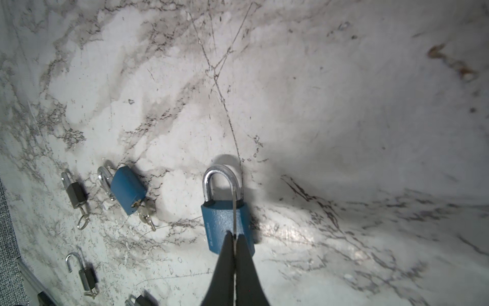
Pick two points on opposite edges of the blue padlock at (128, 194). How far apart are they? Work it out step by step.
Real span ≈ 6.7 cm
Edge pixels: (113, 175), (155, 228)
Apparent span = √((155 − 113)² + (228 − 175)²) = 68 px
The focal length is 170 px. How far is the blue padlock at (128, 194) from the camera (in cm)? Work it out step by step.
Depth = focal length × real span / apparent span = 170 × 6.7 / 68 = 16.8 cm
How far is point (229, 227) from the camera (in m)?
0.118
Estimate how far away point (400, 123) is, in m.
0.080
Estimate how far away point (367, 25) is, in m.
0.080
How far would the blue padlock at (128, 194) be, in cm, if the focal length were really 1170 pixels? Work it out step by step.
Depth = focal length × real span / apparent span = 1170 × 6.7 / 68 = 115.3 cm
